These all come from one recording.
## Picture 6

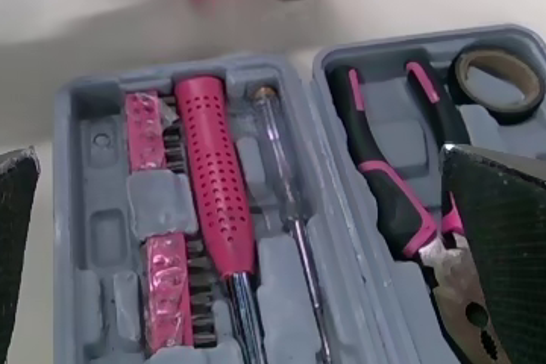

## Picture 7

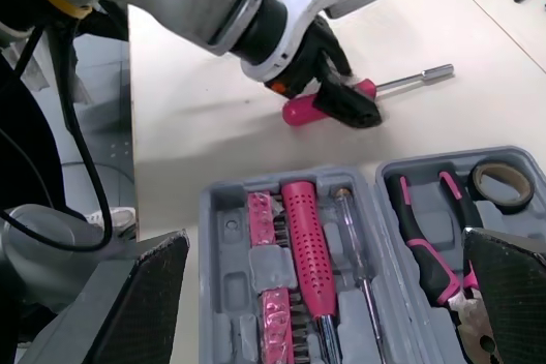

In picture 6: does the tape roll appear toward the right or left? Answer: right
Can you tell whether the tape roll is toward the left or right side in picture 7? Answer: right
